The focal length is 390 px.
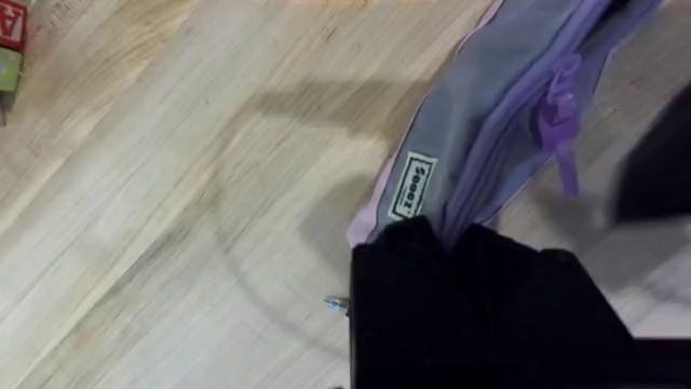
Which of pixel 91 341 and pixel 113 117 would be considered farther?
pixel 91 341

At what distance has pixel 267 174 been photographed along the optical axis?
294mm

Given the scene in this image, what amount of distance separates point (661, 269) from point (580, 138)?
11.1 centimetres

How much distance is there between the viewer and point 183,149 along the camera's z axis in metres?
0.296

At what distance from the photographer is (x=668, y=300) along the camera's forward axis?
28.2cm

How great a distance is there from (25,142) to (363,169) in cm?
26.3

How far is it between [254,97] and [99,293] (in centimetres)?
20.1

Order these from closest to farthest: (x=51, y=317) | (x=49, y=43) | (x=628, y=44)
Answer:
(x=628, y=44) < (x=49, y=43) < (x=51, y=317)

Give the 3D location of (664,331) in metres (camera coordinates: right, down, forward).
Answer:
(0.234, 0.096, 0.285)

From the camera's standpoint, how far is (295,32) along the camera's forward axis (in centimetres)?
27.9

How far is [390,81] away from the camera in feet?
0.913

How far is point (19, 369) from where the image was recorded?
331 millimetres

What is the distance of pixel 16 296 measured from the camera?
12.72 inches

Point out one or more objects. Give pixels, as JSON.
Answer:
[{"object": "small white label", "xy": [409, 187]}]

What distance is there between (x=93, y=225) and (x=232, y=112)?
144 mm

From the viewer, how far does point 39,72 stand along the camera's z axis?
0.976 ft

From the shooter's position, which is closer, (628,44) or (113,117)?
(628,44)

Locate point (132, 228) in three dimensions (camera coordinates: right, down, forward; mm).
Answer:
(-164, 23, 308)
